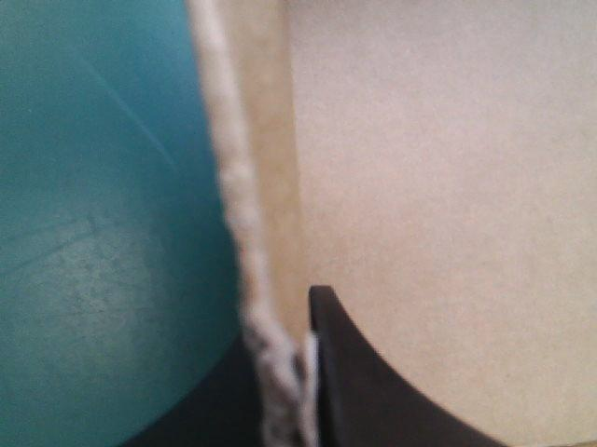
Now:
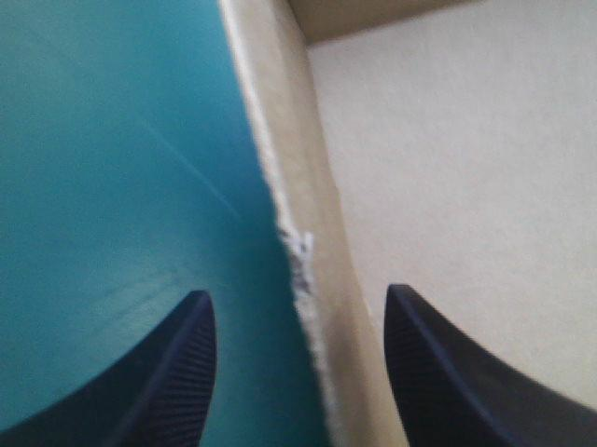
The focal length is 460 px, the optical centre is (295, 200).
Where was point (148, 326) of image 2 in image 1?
[57, 280]
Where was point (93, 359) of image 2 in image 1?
out of view
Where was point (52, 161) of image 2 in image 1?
out of view
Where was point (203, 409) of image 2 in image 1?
on the gripper
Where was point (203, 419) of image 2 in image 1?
on the gripper
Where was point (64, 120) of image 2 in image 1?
out of view
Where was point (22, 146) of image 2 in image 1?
out of view
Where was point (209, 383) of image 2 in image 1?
on the gripper
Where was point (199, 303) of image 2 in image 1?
on the gripper
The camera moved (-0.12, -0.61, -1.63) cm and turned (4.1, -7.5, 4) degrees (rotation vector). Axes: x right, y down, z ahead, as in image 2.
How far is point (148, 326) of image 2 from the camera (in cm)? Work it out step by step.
Match in image 1: (57, 280)
Lens distortion: small
Without the rotation = (57, 280) rotated by (-4.1, 7.5, -4) degrees = (133, 323)
Disparity in x = 133 - 148 = -15 px
Pixels from centre = 133 - 295 = -162 px
Depth = (focal length · move right - pixels from centre · move ahead) / disparity = (460 · (-0.12) - (-162) · (-1.63)) / (-15) = (-55.2 - 264.06) / (-15) = -319.26 / (-15) = 21.3 cm
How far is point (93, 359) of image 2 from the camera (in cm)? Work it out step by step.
Match in image 1: out of view, so can't triangulate
Estimated depth ≈ 21.7 cm
